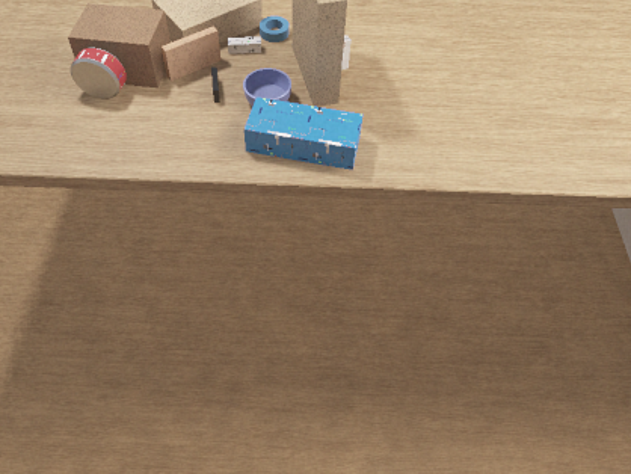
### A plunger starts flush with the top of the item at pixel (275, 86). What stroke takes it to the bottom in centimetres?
2.8

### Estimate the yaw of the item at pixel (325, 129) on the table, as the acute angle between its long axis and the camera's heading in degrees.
81

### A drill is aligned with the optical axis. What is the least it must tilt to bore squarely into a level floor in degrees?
34

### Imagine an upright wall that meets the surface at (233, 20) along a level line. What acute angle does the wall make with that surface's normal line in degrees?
89

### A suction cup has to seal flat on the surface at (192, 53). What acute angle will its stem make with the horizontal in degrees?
0

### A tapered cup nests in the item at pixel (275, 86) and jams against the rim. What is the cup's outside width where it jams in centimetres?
7.3

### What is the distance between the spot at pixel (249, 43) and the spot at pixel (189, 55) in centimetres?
11.6

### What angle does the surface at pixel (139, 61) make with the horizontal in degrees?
90

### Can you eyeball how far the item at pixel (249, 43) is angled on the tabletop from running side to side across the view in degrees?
5

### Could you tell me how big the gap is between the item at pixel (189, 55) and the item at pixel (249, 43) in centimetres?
2.0

